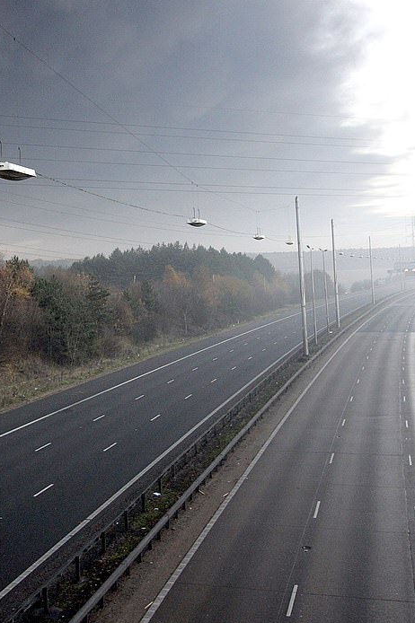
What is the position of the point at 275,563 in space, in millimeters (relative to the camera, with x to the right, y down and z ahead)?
(1695, 6578, 18637)

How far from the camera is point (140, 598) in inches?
646

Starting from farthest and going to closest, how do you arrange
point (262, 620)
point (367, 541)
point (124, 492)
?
point (124, 492), point (367, 541), point (262, 620)

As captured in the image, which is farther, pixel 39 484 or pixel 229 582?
pixel 39 484

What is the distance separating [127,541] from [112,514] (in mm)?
2837

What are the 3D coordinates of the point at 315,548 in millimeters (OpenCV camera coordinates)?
(2919, 6540, 19742)

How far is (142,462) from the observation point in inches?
1136

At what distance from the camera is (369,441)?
3307cm

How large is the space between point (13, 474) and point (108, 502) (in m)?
5.61

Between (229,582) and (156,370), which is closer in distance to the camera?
(229,582)

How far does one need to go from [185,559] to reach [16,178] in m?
11.3

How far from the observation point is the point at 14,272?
6689cm

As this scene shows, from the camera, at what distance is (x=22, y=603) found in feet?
47.6

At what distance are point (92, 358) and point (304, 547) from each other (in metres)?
48.3

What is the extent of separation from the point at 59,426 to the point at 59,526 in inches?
614

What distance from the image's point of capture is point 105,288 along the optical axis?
76.3m

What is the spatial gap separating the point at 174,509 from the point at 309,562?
463cm

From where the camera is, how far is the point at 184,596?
16.6 m

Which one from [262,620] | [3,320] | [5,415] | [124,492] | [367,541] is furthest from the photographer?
[3,320]

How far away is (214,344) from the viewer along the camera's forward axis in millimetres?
80664

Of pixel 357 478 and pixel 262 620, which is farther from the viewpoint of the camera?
pixel 357 478

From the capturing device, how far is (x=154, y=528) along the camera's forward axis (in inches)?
771

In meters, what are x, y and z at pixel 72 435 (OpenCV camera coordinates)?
(-7.03, 6.31, 34.08)
